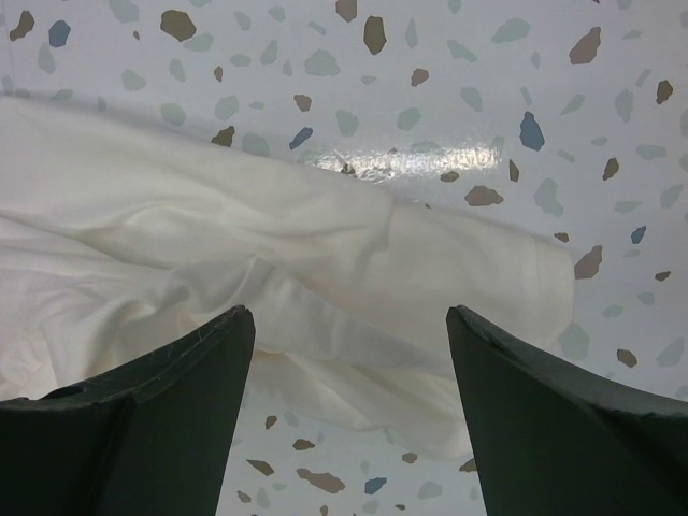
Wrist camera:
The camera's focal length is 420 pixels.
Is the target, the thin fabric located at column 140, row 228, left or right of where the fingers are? Left
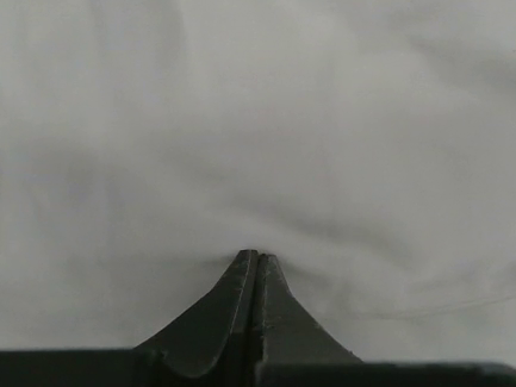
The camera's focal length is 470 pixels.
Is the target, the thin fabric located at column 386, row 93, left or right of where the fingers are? Right
